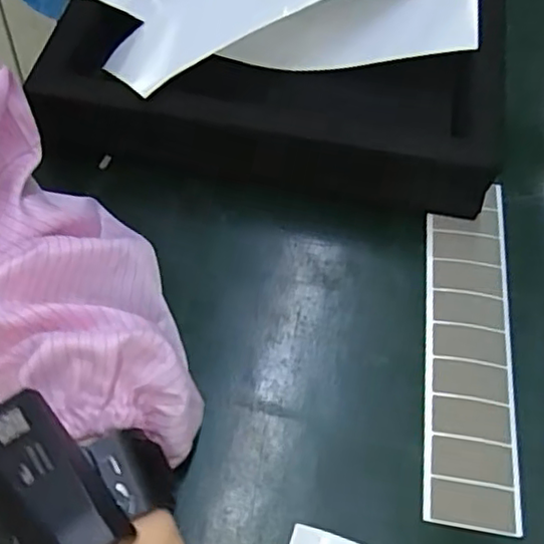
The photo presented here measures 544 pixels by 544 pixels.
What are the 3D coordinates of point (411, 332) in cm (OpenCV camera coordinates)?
(7.8, 3.4, 37.1)

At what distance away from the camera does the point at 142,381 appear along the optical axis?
28.2 centimetres

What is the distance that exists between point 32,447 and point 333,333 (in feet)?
0.638

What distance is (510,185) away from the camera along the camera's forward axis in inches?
17.03

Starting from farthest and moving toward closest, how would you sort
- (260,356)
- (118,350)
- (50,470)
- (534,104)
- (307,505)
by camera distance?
(534,104) > (260,356) > (307,505) > (118,350) > (50,470)

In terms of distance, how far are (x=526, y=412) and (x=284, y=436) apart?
5.04 inches

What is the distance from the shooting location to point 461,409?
0.350 metres

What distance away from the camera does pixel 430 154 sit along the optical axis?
0.374 metres

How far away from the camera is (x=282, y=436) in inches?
13.26

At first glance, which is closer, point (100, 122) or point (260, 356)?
point (260, 356)

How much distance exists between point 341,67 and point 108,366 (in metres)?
0.289

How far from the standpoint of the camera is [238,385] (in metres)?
0.348

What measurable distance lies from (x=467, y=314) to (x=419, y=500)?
0.111 metres

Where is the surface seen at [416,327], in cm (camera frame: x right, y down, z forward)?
(8.1, 3.1, 37.3)

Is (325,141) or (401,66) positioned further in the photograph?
(401,66)

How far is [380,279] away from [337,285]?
1.04 inches

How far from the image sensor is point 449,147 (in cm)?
37.7

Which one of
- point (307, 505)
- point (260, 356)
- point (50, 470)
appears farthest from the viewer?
point (260, 356)

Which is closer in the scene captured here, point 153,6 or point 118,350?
point 118,350

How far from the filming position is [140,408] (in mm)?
288

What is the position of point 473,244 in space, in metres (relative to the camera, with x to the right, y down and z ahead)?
(0.122, -0.017, 0.405)

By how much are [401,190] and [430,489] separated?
0.568 feet

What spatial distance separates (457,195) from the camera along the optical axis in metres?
0.393
